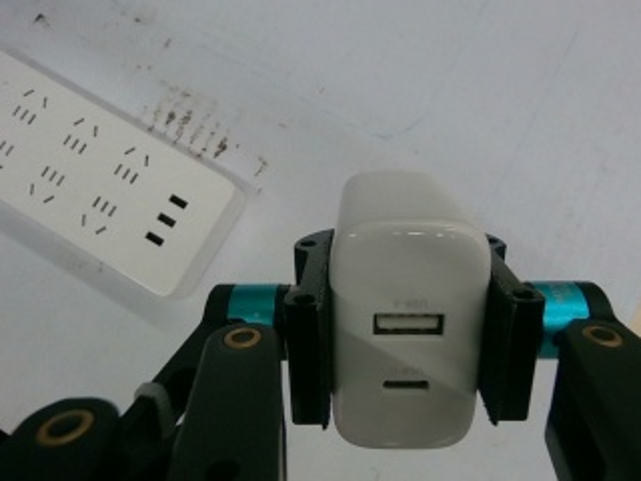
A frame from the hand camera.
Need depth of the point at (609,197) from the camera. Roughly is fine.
29 cm
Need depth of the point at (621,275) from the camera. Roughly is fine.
28 cm
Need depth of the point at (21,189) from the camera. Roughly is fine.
30 cm
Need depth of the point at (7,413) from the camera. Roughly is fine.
30 cm
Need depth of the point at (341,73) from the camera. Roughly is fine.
32 cm
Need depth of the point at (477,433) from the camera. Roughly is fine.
28 cm
